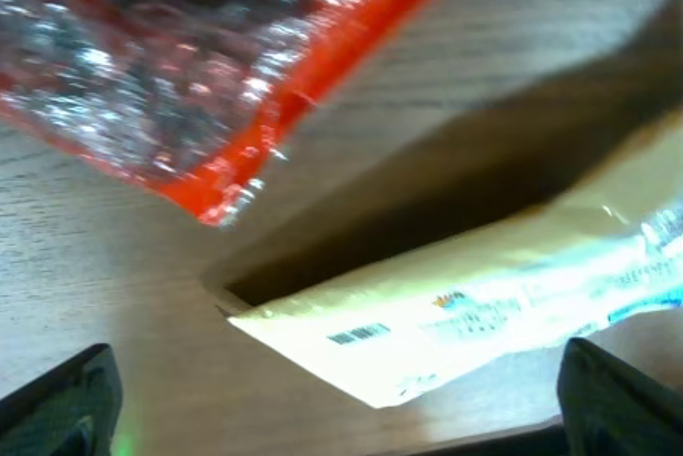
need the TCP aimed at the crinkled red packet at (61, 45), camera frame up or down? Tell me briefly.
The gripper should go up.

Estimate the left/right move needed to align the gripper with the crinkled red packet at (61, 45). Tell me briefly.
It's 6.0 centimetres left.

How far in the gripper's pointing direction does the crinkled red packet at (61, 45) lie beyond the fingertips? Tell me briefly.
3.9 centimetres more.

